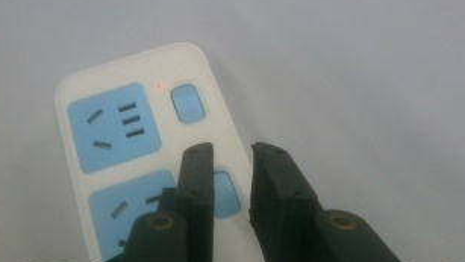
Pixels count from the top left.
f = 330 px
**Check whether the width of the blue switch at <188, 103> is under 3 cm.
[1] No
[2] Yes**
[2] Yes

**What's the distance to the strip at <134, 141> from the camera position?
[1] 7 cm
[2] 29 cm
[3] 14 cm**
[3] 14 cm

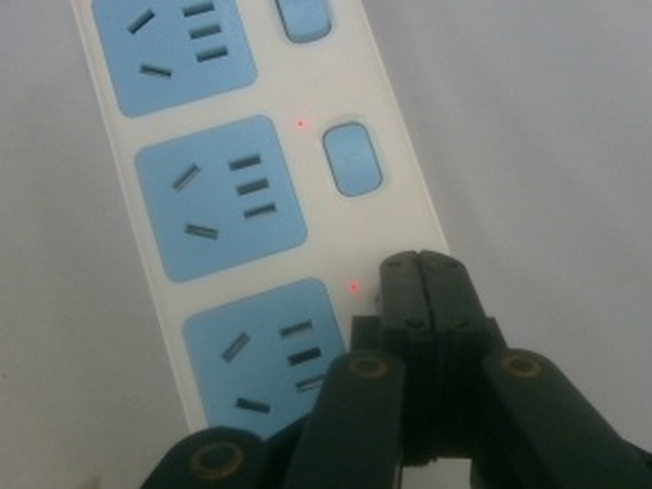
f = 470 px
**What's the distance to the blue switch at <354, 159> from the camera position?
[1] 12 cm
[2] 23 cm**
[1] 12 cm

